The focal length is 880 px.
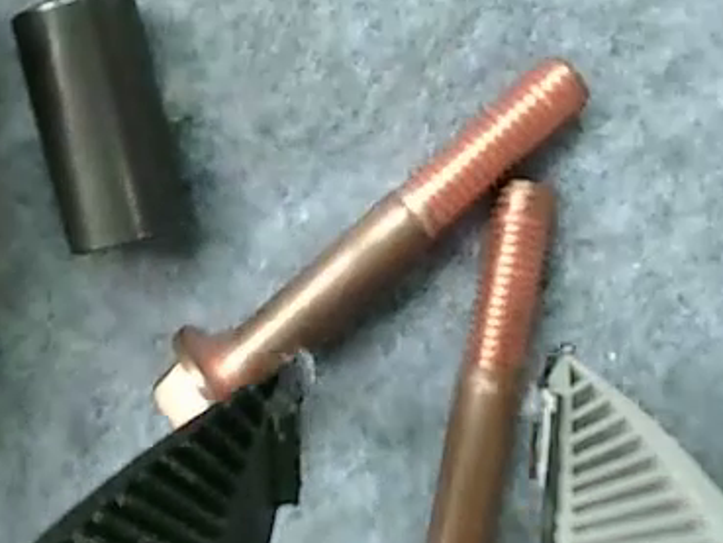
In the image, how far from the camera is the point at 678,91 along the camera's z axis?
129 mm

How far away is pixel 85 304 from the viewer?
14.0cm

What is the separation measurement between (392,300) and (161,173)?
4.0cm

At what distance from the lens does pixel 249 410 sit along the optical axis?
11.9 cm

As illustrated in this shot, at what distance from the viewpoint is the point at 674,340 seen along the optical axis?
0.135 meters

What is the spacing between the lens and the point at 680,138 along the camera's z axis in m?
0.130

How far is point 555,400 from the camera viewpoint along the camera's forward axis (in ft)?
0.384

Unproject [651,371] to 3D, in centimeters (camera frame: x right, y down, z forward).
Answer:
(4.4, 1.5, 13.6)

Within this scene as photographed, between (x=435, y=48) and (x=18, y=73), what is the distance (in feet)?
0.210

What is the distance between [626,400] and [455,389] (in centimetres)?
2.8

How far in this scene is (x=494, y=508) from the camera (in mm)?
133

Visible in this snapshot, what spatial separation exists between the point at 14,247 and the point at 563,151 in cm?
8.6

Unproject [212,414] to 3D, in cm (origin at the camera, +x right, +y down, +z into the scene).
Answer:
(-1.9, 1.9, 11.5)

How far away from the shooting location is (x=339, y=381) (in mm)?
139
